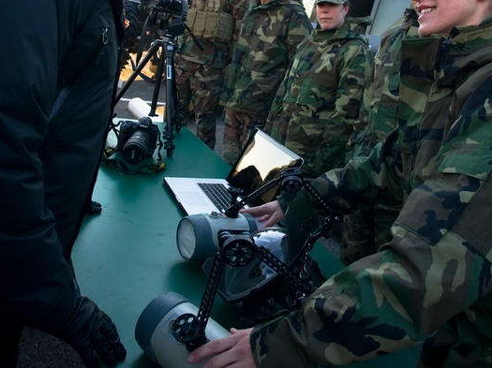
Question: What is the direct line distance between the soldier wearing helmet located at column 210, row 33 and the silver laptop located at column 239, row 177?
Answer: 2.328 m

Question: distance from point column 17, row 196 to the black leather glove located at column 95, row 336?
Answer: 0.335 m

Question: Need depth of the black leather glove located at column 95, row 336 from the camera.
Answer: 0.975 m

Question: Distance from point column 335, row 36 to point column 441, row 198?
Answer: 1.987 m

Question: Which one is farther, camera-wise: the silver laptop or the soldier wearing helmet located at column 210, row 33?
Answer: the soldier wearing helmet

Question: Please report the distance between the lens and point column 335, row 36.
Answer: 2.772 m

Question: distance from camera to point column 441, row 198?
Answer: 0.860 m

